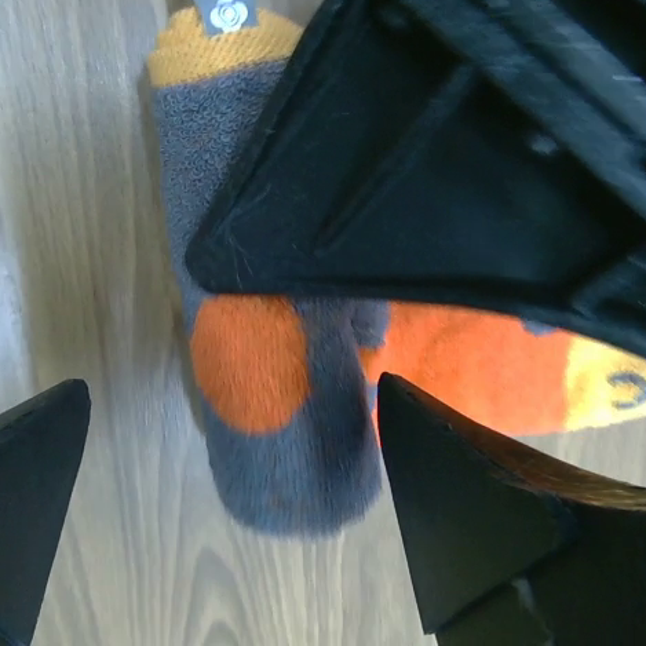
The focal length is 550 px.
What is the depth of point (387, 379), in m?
0.143
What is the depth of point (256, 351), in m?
0.132
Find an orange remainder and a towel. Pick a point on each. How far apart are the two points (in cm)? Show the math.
Orange remainder: pixel (249, 353), depth ≈ 13.3 cm
Towel: pixel (285, 369), depth ≈ 13.2 cm
Gap in the image plane ≈ 1.0 cm
Depth gap = 13.3 - 13.2 = 0.1 cm
Total distance = √(gap in the image plane² + depth gap²) = √(1.0² + 0.1²) = 1.0 cm
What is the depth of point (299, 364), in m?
0.132
